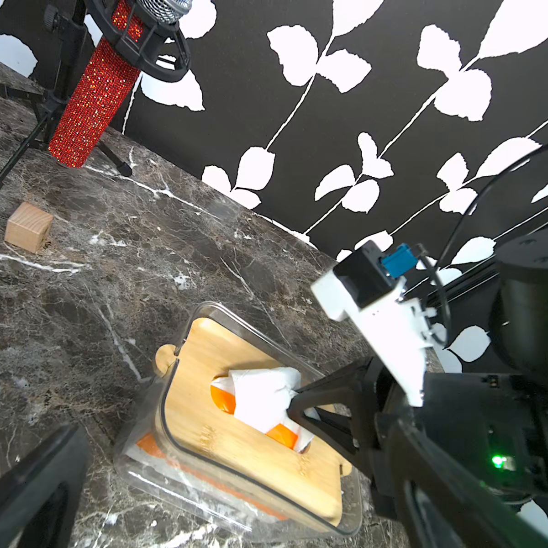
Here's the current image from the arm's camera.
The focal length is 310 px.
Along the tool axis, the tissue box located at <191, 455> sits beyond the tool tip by 0.066 m.
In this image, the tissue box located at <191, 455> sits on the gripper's left.
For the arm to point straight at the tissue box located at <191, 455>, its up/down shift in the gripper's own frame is 0.108 m down.
